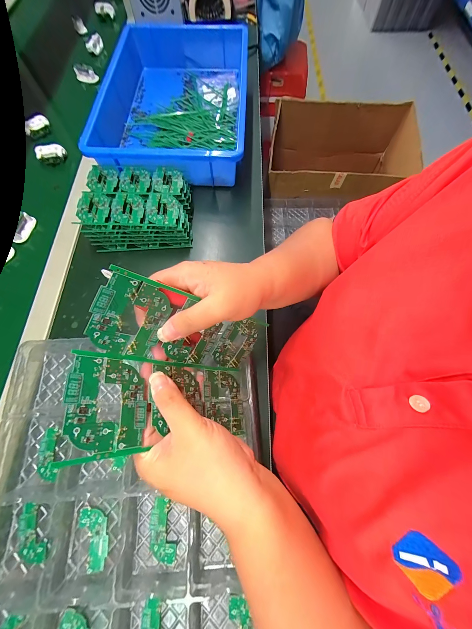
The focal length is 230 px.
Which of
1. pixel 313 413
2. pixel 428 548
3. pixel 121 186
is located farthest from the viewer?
pixel 121 186

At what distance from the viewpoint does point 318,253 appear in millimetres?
279

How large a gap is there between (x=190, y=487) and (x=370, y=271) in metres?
0.229

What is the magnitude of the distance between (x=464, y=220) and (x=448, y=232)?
10mm

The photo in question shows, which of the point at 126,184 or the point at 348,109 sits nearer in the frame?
the point at 126,184

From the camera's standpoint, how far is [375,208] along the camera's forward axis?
9.86 inches

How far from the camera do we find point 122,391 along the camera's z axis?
17.3 cm

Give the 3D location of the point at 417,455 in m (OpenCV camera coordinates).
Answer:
(0.117, 0.091, 0.151)

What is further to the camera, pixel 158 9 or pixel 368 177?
pixel 368 177

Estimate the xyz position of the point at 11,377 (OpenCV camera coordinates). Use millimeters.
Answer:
(-288, 81, 301)

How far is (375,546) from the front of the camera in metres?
0.147

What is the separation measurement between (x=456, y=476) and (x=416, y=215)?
189mm

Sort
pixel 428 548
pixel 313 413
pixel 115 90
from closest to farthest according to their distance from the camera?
pixel 428 548
pixel 313 413
pixel 115 90

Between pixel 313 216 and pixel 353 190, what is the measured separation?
14.9cm

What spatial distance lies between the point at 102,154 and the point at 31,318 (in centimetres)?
30.6

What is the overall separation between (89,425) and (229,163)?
444 millimetres

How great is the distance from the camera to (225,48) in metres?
0.569

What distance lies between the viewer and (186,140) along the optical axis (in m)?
0.488

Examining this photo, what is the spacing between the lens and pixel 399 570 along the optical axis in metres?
0.136

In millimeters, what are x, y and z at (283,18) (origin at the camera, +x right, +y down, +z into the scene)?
(181, -1120, 884)

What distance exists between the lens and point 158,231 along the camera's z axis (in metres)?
0.396

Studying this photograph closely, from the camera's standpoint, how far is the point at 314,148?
3.253 feet
